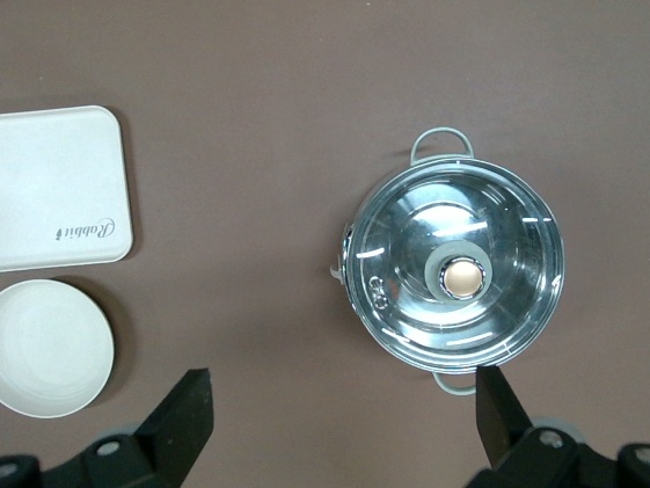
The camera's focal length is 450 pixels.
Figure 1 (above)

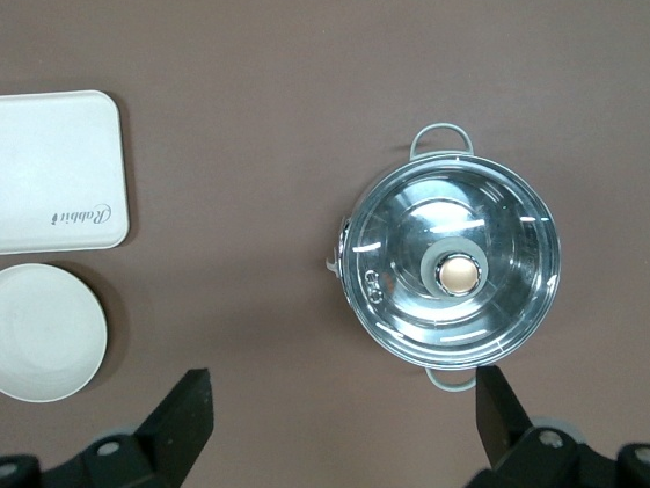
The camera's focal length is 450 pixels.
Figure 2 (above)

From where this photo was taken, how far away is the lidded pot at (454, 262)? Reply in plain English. 17.6in or so.
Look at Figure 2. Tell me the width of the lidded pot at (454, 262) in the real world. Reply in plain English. That'd be about 9.7in.
